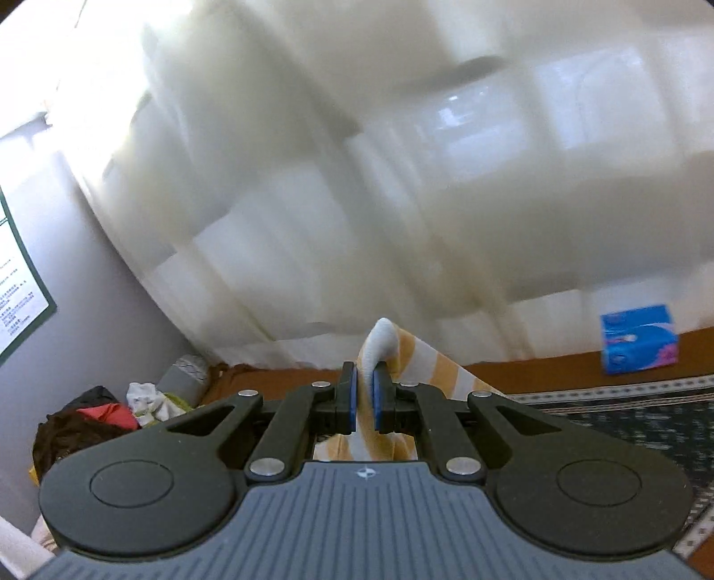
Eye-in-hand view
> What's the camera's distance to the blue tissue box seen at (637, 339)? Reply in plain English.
Seen from the camera, the blue tissue box seen at (637, 339) lies at a depth of 15.0 inches.
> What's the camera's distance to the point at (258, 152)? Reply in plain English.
Seen from the camera, the point at (258, 152) lies at a depth of 21.0 inches.
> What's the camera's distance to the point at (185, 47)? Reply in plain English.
Seen from the camera, the point at (185, 47) lies at a depth of 17.3 inches.
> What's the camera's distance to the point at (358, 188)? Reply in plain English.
Seen from the camera, the point at (358, 188) lies at a depth of 20.0 inches.
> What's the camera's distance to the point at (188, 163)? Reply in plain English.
Seen from the camera, the point at (188, 163) lies at a depth of 24.2 inches.
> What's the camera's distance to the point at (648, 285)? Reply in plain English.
Seen from the camera, the point at (648, 285) lies at a depth of 15.2 inches.
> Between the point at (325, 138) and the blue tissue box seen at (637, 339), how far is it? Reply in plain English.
Straight-line distance, the blue tissue box seen at (637, 339) to the point at (325, 138): 22.7 inches.
